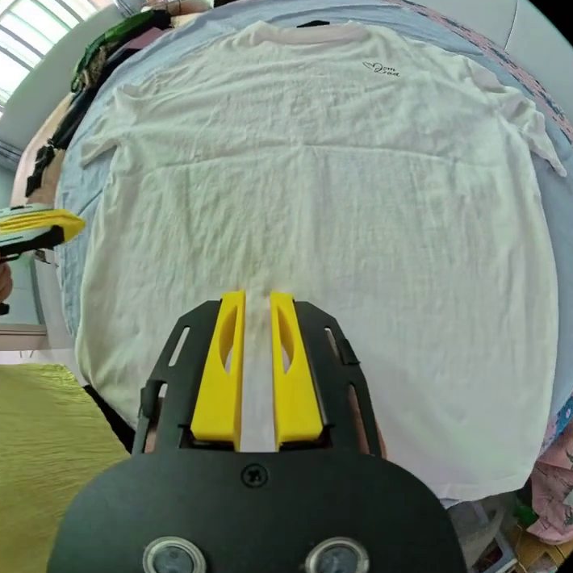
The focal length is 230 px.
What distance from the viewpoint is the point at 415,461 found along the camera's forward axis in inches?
6.41

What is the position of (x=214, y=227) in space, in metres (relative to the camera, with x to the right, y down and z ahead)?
(-0.075, -0.064, 0.229)

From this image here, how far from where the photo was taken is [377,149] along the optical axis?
8.49 inches

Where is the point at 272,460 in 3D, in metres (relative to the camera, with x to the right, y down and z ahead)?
(-0.002, 0.042, 0.045)

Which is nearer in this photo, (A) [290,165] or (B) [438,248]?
(B) [438,248]

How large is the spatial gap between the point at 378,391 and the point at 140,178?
0.39 metres

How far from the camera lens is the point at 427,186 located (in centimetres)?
20.2

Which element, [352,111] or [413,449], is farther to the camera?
[352,111]

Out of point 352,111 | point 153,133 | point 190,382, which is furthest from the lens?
point 153,133

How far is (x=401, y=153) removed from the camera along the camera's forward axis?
211 mm

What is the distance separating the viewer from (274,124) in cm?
23.9

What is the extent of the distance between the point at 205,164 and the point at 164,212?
7.8cm

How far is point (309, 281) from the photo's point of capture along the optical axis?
20.4 cm

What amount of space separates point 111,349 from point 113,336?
1.9 cm

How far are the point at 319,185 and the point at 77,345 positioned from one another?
1.253 feet

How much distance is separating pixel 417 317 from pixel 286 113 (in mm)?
271

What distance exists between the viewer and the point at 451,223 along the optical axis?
0.19m

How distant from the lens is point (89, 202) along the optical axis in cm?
28.3

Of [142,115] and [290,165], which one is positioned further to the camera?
[142,115]

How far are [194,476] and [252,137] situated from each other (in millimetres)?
303

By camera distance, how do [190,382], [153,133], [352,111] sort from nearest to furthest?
[190,382]
[352,111]
[153,133]

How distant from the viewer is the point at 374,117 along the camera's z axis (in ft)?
0.73

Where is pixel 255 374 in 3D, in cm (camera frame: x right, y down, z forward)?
(-2.8, 8.2, 19.9)
